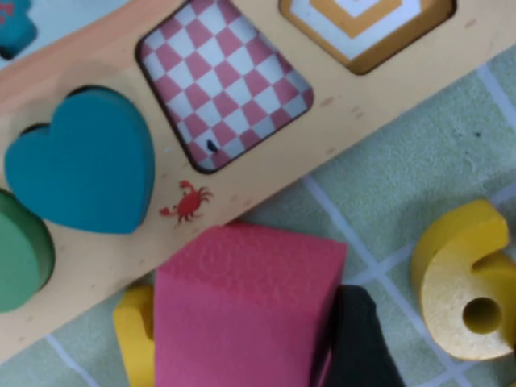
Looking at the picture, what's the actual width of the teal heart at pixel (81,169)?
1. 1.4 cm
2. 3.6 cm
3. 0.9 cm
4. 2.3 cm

2. 3.6 cm

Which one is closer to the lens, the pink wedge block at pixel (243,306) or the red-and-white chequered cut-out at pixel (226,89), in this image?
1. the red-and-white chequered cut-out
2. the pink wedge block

2. the pink wedge block

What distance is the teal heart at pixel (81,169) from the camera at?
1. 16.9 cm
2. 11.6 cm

2. 11.6 cm

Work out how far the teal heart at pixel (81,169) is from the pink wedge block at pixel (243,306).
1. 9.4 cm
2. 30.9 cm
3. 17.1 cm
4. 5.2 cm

4. 5.2 cm

